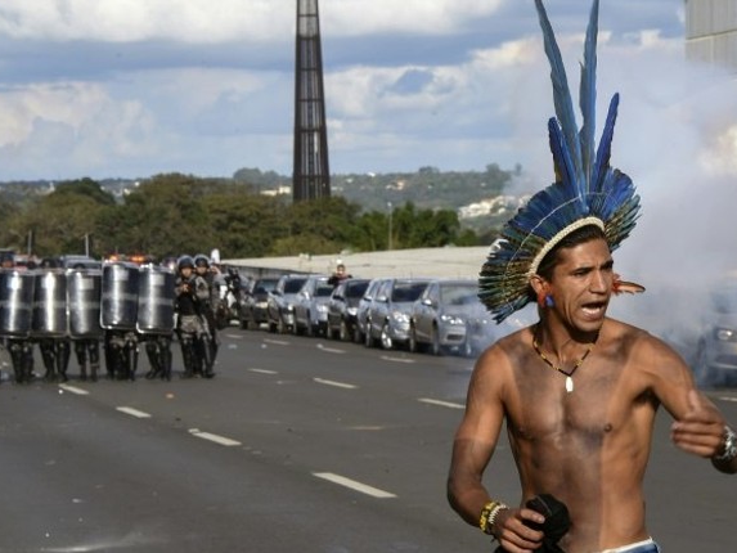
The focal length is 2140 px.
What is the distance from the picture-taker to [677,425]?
224 inches

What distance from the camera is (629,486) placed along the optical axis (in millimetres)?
5979

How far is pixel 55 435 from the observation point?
20990 millimetres

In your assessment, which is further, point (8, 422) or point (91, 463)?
point (8, 422)

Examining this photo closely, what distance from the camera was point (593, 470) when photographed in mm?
5955

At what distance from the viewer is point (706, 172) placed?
33.8m

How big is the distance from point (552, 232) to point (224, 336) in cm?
4761

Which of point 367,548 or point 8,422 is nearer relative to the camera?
point 367,548

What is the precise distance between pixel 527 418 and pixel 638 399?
0.32m

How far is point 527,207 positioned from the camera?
6.16 metres

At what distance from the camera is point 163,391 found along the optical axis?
27822 mm

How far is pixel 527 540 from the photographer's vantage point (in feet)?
17.7

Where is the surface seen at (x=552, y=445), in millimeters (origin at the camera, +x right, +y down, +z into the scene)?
(514, 473, 5997)

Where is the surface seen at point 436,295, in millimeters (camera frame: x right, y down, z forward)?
(1348, 369, 42388)

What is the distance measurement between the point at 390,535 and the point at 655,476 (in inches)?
154

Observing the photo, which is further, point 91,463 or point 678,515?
point 91,463

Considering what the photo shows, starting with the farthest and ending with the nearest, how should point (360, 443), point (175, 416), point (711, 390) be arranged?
point (711, 390), point (175, 416), point (360, 443)

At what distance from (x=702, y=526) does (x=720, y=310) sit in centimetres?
1721

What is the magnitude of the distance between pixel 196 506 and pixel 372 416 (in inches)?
331

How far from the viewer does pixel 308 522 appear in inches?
542

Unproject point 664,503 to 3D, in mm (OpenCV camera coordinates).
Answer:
(2015, 1546, 14620)

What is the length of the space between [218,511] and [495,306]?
846 cm

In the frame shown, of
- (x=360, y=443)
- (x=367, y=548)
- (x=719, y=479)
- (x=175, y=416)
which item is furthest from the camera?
(x=175, y=416)
